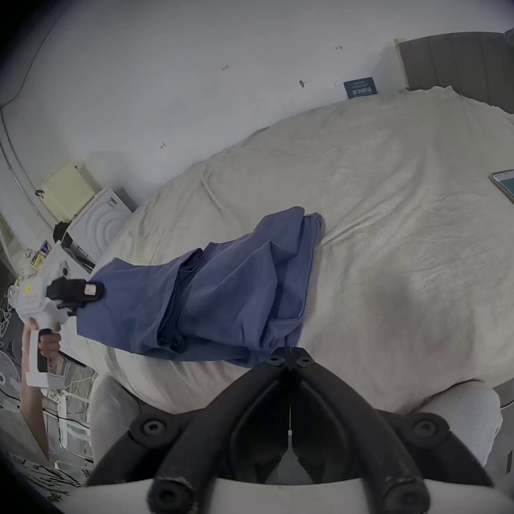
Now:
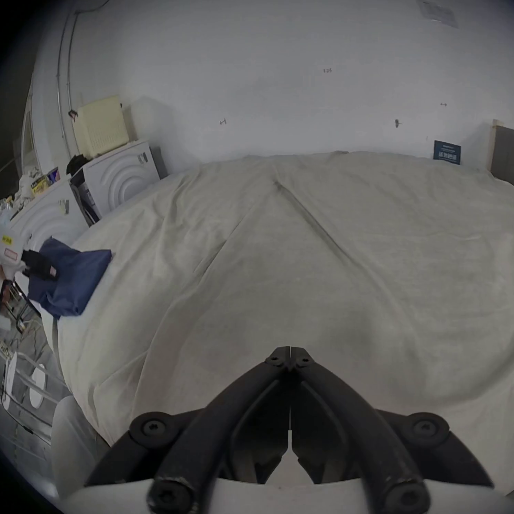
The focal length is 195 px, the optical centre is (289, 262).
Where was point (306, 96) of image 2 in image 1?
[217, 96]
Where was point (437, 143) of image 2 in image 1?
[347, 84]
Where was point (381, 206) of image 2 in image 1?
[261, 164]
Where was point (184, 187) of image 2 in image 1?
[148, 211]
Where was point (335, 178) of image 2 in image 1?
[241, 157]
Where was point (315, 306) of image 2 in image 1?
[201, 243]
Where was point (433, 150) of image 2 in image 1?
[345, 92]
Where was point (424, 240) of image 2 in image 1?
[281, 173]
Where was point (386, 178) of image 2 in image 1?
[281, 138]
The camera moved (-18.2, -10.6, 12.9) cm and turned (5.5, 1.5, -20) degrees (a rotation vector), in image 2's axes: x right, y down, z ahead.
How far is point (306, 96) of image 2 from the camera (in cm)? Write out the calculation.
Same point in image 1: (217, 96)
Lens distortion: too large to triangulate
Estimated depth ≈ 76.4 cm
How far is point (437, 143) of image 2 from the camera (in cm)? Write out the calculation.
Same point in image 1: (347, 84)
Lens distortion: too large to triangulate
Estimated depth ≈ 71.0 cm
